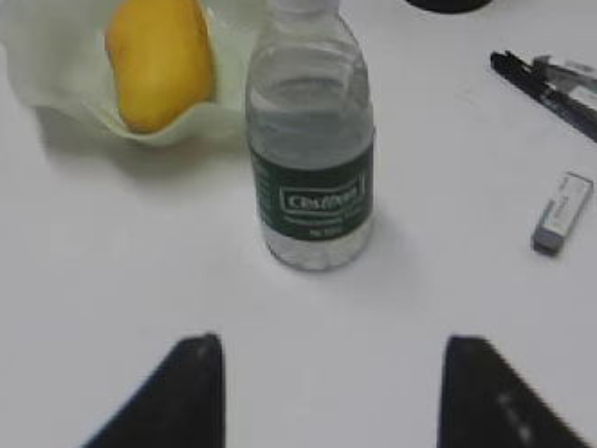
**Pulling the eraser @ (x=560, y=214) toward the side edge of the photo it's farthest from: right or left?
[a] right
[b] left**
[b]

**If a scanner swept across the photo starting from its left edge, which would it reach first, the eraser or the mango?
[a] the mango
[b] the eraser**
[a]

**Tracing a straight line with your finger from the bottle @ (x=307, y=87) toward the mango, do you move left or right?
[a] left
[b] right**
[a]

